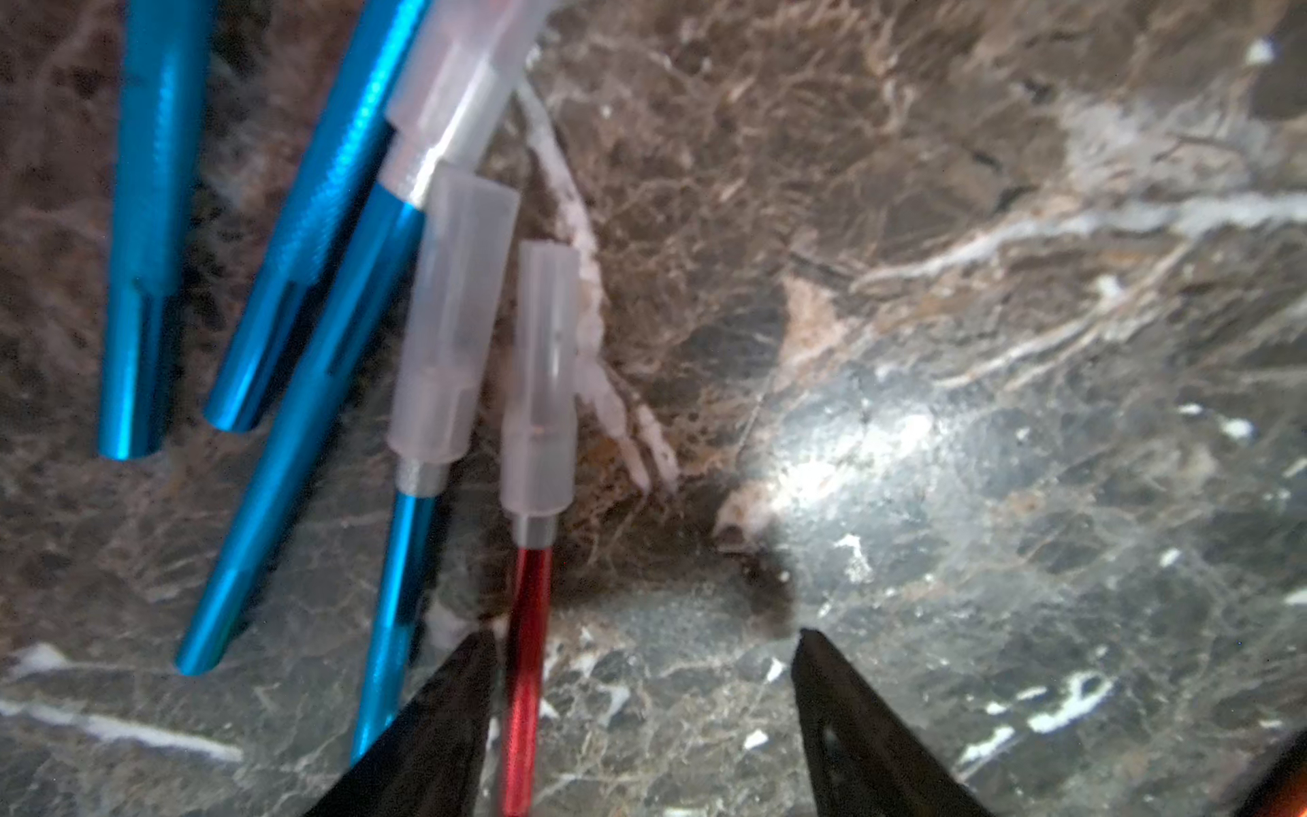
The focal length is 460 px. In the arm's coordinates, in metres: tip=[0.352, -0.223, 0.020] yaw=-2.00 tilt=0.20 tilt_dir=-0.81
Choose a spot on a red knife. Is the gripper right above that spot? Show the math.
Red knife: at (527, 671)
Where the gripper would land: (640, 638)
Error right in the image ≈ -0.023 m
Error up in the image ≈ 0.000 m
Image right, in the arm's axes = (cos(yaw), sin(yaw)) = (cos(-2.00), sin(-2.00)) = (-0.416, -0.909)
Image up, in the arm's axes = (-sin(yaw), cos(yaw)) = (0.909, -0.416)
Move = error right × image right + error up × image up = -0.023 × (-0.416, -0.909) + 0.000 × (0.909, -0.416) = (0.010, 0.021) m
New position = tip + move = (0.352, -0.223) + (0.010, 0.021) = (0.362, -0.202) m
Length of the move = √(0.010² + 0.021²) = 0.023 m
Lined up (within 0.02 m)? 0.023 ≥ 0.02, so no
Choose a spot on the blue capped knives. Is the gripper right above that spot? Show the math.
Blue capped knives: at (312, 424)
Where the gripper would land: (640, 638)
Error right in the image ≈ -0.053 m
Error up in the image ≈ 0.051 m
Image right, in the arm's axes = (cos(yaw), sin(yaw)) = (cos(-2.00), sin(-2.00)) = (-0.416, -0.909)
Image up, in the arm's axes = (-sin(yaw), cos(yaw)) = (0.909, -0.416)
Move = error right × image right + error up × image up = -0.053 × (-0.416, -0.909) + 0.051 × (0.909, -0.416) = (0.068, 0.027) m
New position = tip + move = (0.352, -0.223) + (0.068, 0.027) = (0.420, -0.196) m
Length of the move = √(0.068² + 0.027²) = 0.073 m
Lined up (within 0.02 m)? 0.073 ≥ 0.02, so no
